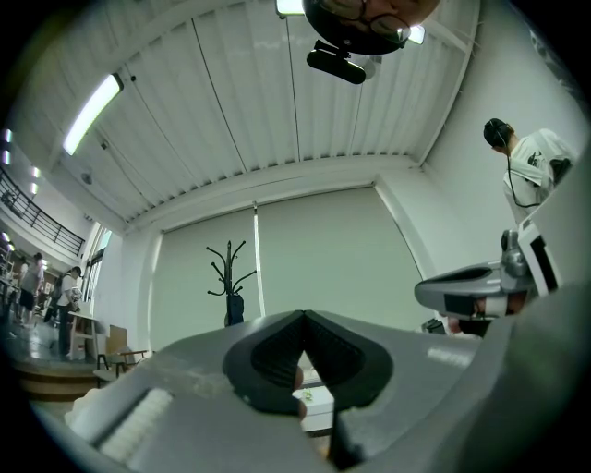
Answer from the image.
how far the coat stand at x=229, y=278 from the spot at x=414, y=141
2.92 metres
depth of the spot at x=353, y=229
1.55 metres
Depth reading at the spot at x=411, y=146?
1.58 metres
